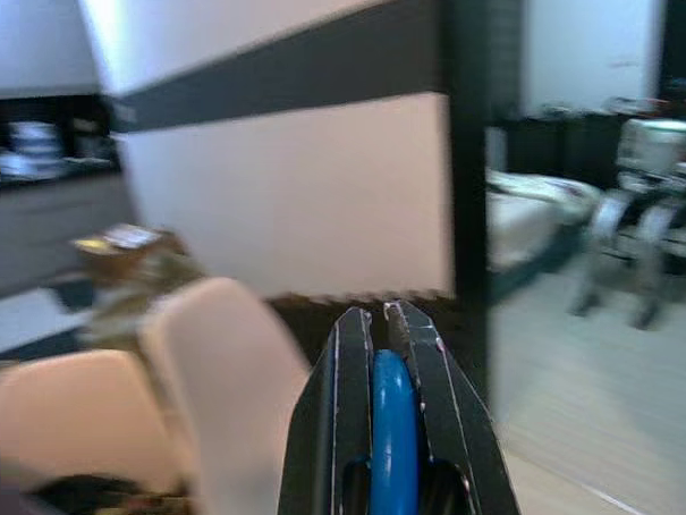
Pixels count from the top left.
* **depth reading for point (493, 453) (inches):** 2.8
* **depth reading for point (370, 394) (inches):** 3.0
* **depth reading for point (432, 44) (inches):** 32.8
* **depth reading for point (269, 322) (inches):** 34.9
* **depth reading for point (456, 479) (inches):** 2.6
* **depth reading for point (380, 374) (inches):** 3.1
